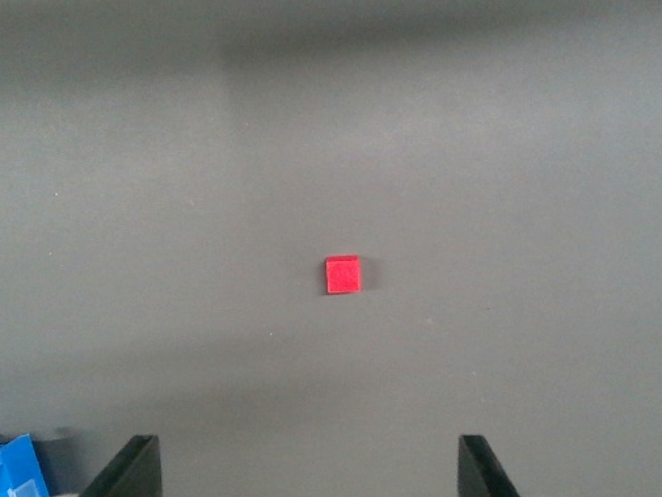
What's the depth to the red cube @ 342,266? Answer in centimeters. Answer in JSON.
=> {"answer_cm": 57.9}
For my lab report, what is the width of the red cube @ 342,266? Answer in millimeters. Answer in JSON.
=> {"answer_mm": 37}
